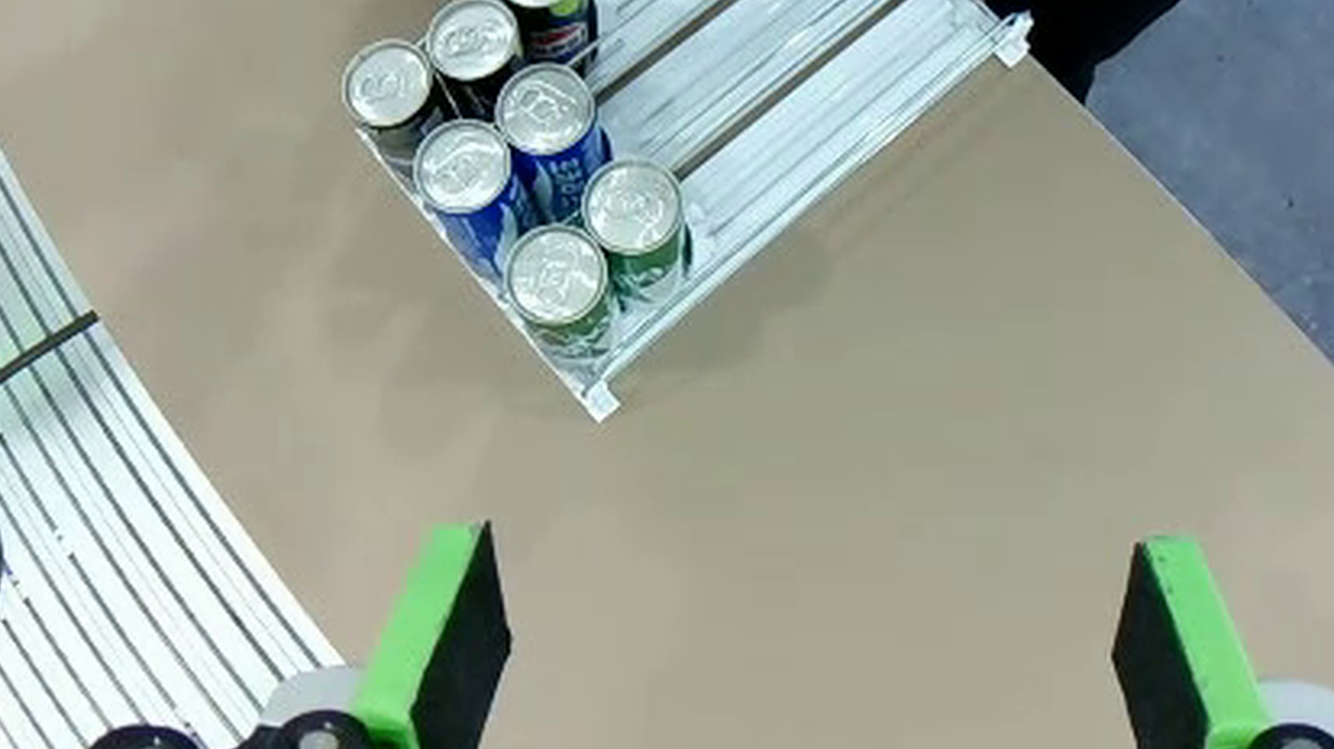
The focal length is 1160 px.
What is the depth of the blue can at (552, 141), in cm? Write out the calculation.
Real span ≈ 4.5 cm
Edges: (515, 157), (596, 124)
Apparent span = sqrt((596 - 515)^2 + (157 - 124)^2) = 87 px
Distance = focal length * real span / apparent span = 1160 * 4.5 / 87 = 60.0 cm
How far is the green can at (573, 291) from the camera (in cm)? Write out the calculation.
Real span ≈ 4.9 cm
Edges: (513, 305), (607, 284)
Apparent span = sqrt((607 - 513)^2 + (305 - 284)^2) = 96 px
Distance = focal length * real span / apparent span = 1160 * 4.9 / 96 = 59.2 cm
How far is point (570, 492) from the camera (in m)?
0.680
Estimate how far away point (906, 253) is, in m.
0.734
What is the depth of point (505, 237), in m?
0.634
